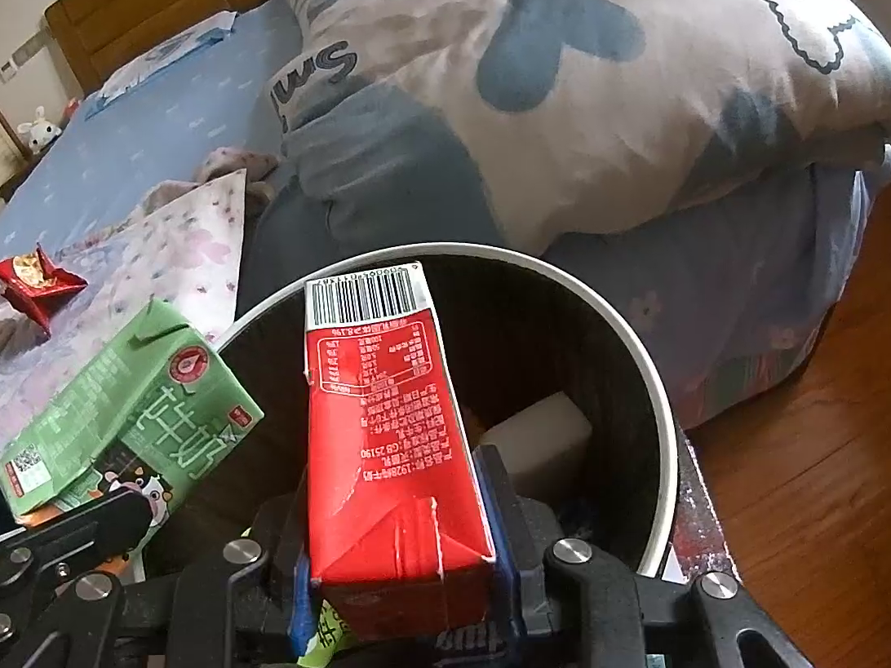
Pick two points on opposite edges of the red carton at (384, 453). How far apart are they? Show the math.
Actual size ≈ 3.0 cm
Endpoints: (309, 466), (465, 441)
Size in the image = sqrt((465 - 309)^2 + (466 - 441)^2) = 158 px
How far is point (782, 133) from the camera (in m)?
0.251
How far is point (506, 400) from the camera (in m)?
0.254
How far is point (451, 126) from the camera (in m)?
0.293
